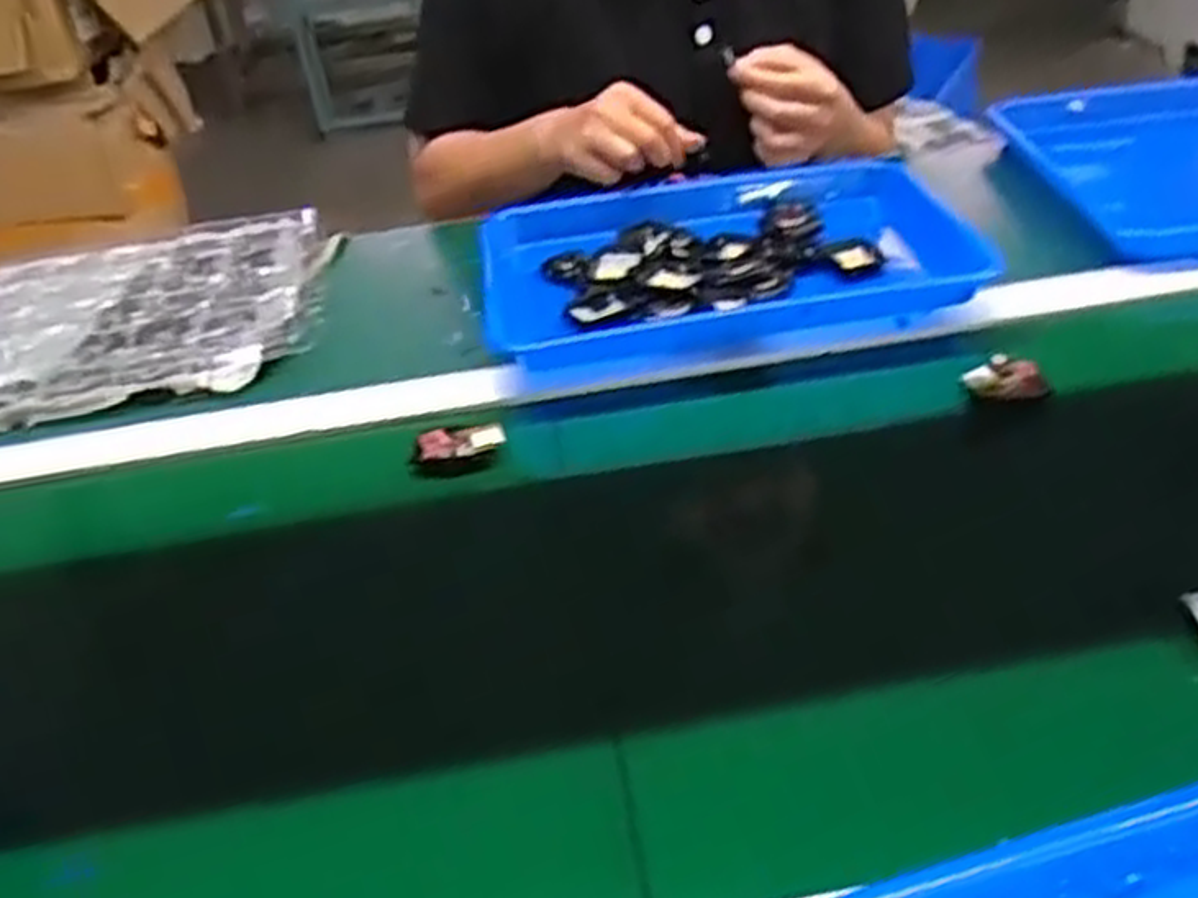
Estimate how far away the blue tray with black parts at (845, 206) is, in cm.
84.0
